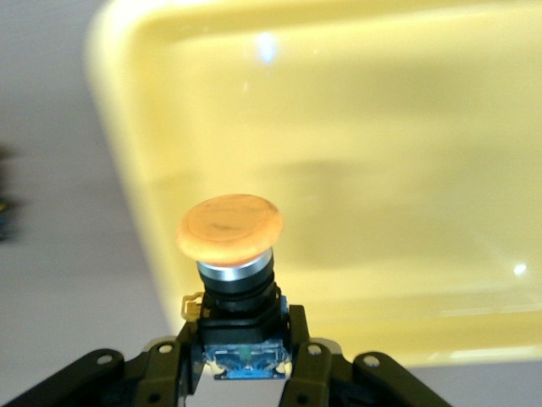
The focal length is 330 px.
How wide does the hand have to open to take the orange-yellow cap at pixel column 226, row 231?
1.5 inches.
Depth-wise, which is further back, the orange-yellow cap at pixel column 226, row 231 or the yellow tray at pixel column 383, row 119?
The yellow tray.
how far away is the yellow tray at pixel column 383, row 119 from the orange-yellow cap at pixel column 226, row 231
5.1 inches.
